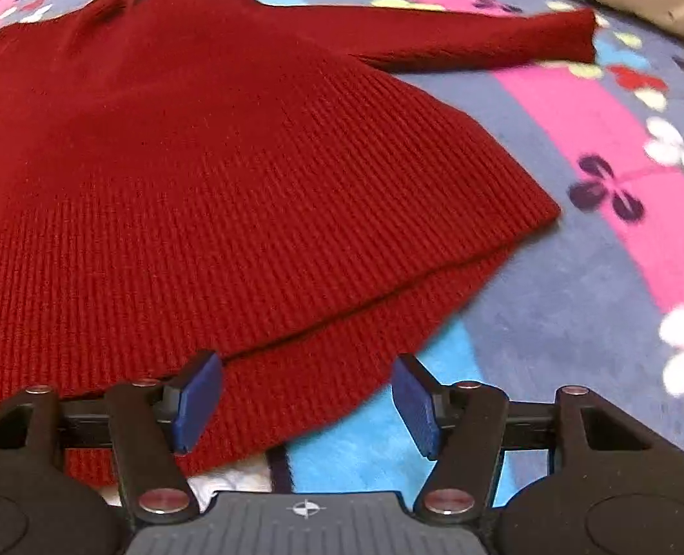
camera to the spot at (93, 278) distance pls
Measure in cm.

24.3 cm.

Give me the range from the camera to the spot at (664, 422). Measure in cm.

20.8 cm.

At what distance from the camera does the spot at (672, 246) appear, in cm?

26.8 cm.

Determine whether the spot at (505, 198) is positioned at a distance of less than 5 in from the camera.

No.

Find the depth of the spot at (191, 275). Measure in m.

0.246 m.

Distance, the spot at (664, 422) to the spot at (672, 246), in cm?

12.3 cm.

